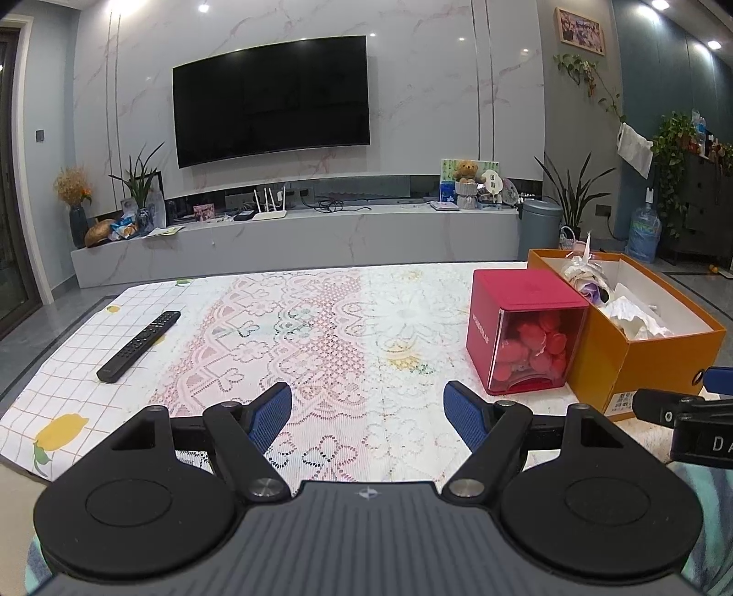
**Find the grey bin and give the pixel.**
column 541, row 224

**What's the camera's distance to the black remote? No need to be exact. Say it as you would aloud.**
Forty-six centimetres.

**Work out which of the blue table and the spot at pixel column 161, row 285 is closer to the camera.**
No blue table in view.

